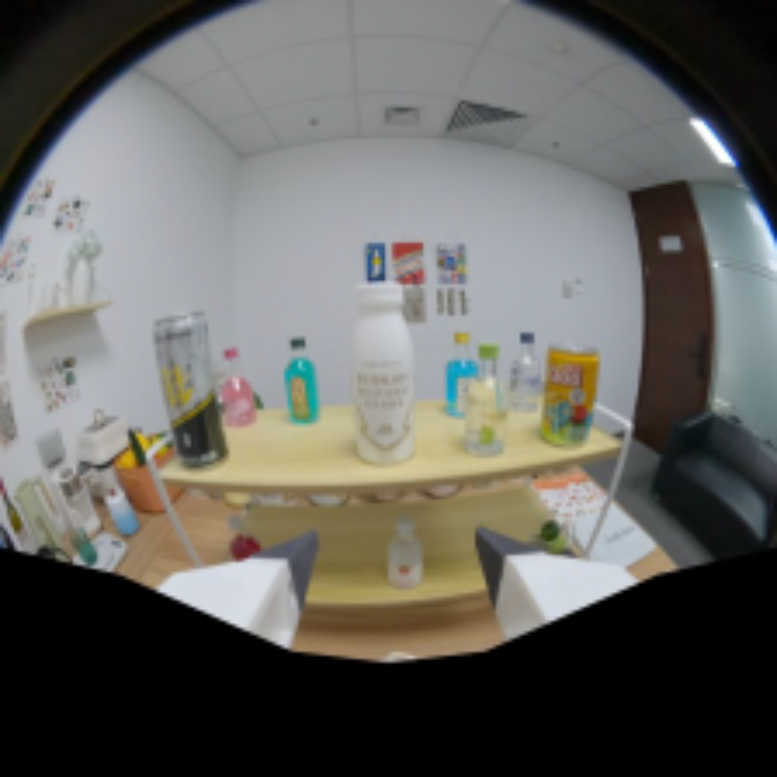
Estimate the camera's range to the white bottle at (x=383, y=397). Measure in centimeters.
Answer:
23.7
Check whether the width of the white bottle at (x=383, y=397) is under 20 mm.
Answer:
no
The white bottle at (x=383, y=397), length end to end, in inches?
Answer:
5.8
